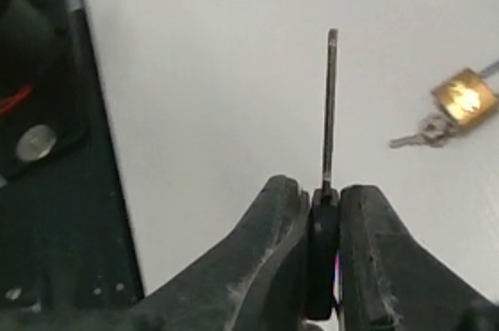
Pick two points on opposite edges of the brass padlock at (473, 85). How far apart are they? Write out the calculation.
Real size ≈ 3.0 cm
Opposite edges: (463, 70), (493, 113)
Size in pixels = √((493 - 463)² + (113 - 70)²) = 52 px
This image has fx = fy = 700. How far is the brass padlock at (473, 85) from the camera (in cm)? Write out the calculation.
Distance from the camera = focal length × real size / size in pixels = 700 × 3.0 / 52 = 40.4 cm
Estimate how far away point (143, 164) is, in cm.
45.2
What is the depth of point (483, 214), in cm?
35.9
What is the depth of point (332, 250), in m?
0.121
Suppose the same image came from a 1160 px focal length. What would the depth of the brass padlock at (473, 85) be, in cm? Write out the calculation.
Distance from the camera = focal length × real size / size in pixels = 1160 × 3.0 / 52 = 66.9 cm
